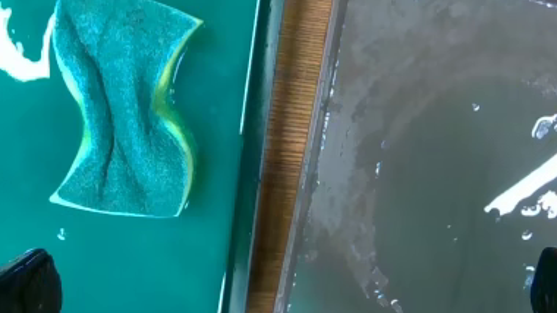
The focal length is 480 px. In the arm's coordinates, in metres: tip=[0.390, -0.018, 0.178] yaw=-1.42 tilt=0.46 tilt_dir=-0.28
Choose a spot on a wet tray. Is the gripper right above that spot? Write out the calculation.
Wet tray: at (538, 117)
Going straight down, the gripper lands at: (230, 152)
Offset right in the picture ≈ 0.207 m
Offset up in the picture ≈ 0.020 m
Picture right, in the arm's axes = (cos(yaw), sin(yaw)) = (cos(-1.42), sin(-1.42)) = (0.150, -0.989)
Picture up, in the arm's axes = (-sin(yaw), cos(yaw)) = (0.989, 0.150)
Move = offset right * picture right + offset up * picture up = 0.207 * (0.150, -0.989) + 0.020 * (0.989, 0.150) = (0.051, -0.202) m
Target = tip + move = (0.390, -0.018) + (0.051, -0.202) = (0.441, -0.220) m
Length of the move = sqrt(0.051^2 + (-0.202)^2) = 0.208 m
Lined up (within 0.02 m)? 0.208 >= 0.02, so no
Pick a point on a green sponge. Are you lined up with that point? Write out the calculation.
Green sponge: at (122, 34)
Going straight down, the gripper lands at: (230, 152)
Offset right in the picture ≈ -0.055 m
Offset up in the picture ≈ 0.063 m
Picture right, in the arm's axes = (cos(yaw), sin(yaw)) = (cos(-1.42), sin(-1.42)) = (0.150, -0.989)
Picture up, in the arm's axes = (-sin(yaw), cos(yaw)) = (0.989, 0.150)
Move = offset right * picture right + offset up * picture up = -0.055 * (0.150, -0.989) + 0.063 * (0.989, 0.150) = (0.054, 0.064) m
Target = tip + move = (0.390, -0.018) + (0.054, 0.064) = (0.444, 0.046) m
Length of the move = sqrt(0.054^2 + 0.064^2) = 0.084 m
Lined up (within 0.02 m)? 0.084 >= 0.02, so no
